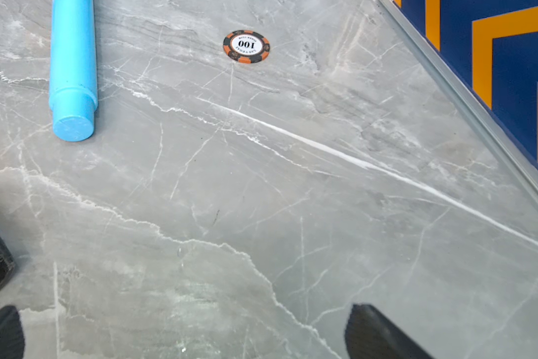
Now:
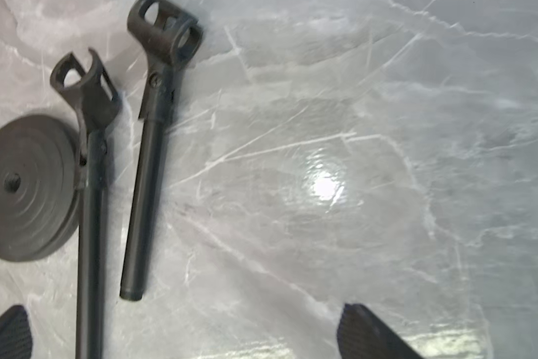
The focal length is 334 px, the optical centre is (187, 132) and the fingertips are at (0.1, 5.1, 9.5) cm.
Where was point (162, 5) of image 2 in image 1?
out of view
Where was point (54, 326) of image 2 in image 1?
out of view
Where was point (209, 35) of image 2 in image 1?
[28, 269]
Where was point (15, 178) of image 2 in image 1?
out of view
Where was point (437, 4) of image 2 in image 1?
[328, 321]
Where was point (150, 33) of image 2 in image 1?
out of view
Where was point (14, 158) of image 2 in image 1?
out of view
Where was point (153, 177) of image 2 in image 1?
out of view
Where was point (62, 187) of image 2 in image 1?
out of view
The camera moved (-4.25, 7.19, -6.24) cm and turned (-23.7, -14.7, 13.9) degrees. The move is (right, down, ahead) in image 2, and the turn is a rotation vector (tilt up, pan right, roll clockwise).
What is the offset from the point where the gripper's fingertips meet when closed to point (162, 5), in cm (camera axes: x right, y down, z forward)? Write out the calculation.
In image 1: out of view, so can't triangulate
Depth ≈ 25.0 cm
Right of the camera ≈ -1.9 cm
Down from the camera ≈ -8.9 cm
From the fingertips = (right, down, depth) − fingertips = (-1.9, -8.9, 25.0) − (0.1, 5.1, 9.5) = (-2.0, -14.0, 15.5) cm
Between the fingers? no
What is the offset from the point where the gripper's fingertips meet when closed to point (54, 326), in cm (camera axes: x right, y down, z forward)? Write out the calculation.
In image 1: out of view, so can't triangulate
Depth ≈ 24.7 cm
Right of the camera ≈ -9.8 cm
Down from the camera ≈ 13.4 cm
From the fingertips = (right, down, depth) − fingertips = (-9.8, 13.4, 24.7) − (0.1, 5.1, 9.5) = (-9.9, 8.3, 15.2) cm
Between the fingers? no
